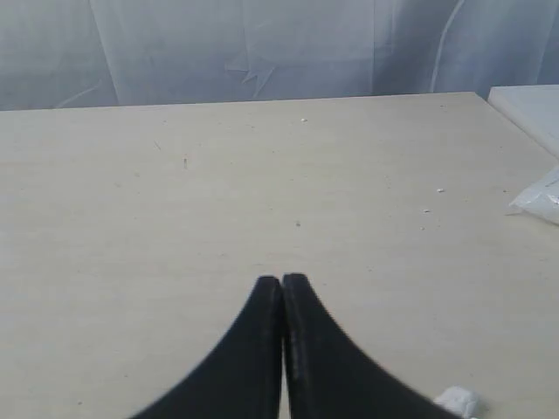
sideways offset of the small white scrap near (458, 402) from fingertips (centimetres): right 11
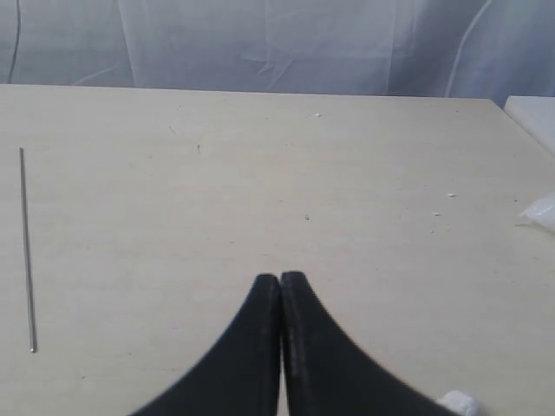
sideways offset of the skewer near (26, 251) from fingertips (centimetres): left 21
